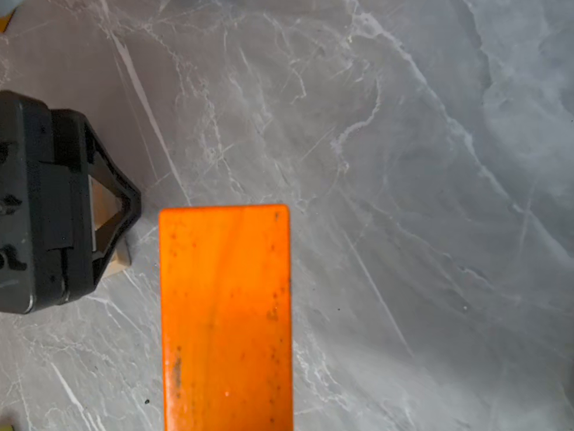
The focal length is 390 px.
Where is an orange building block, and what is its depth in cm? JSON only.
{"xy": [226, 327], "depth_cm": 8.8}
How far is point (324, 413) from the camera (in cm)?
18.9
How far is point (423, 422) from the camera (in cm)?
17.9
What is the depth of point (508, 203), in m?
0.185
